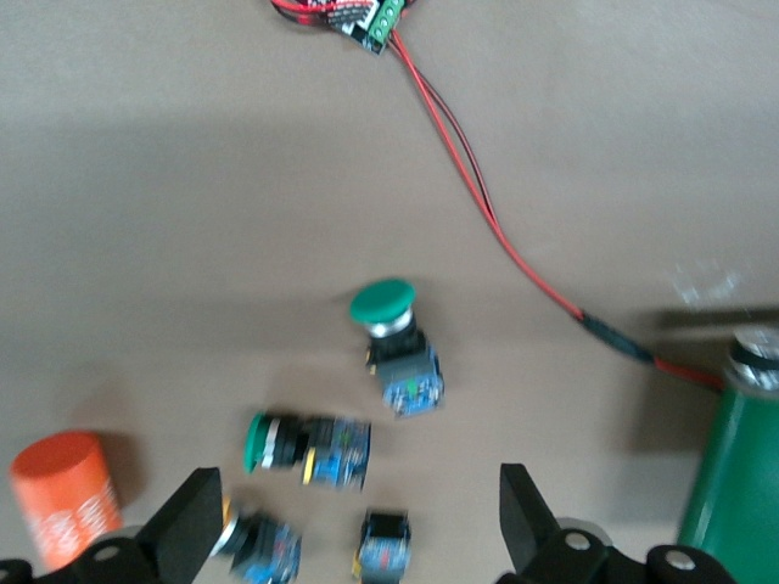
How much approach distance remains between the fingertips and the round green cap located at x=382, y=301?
around 103 mm
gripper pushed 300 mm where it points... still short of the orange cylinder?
no
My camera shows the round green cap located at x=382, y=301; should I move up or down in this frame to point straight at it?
up
